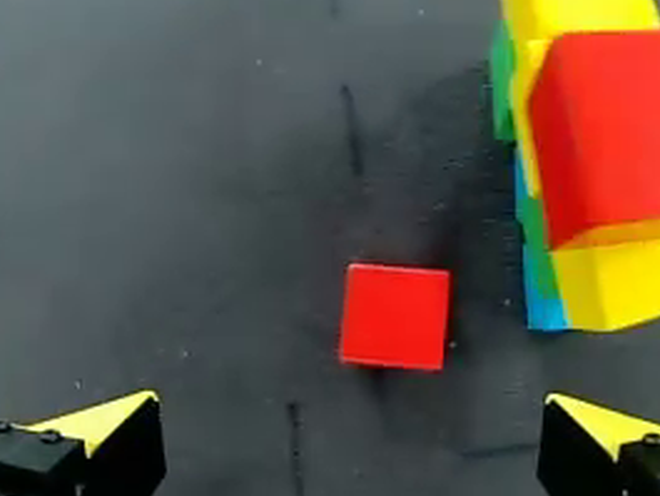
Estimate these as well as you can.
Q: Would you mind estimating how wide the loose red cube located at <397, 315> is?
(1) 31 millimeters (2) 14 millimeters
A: (1)
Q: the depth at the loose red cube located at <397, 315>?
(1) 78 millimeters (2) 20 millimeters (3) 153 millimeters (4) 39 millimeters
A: (3)
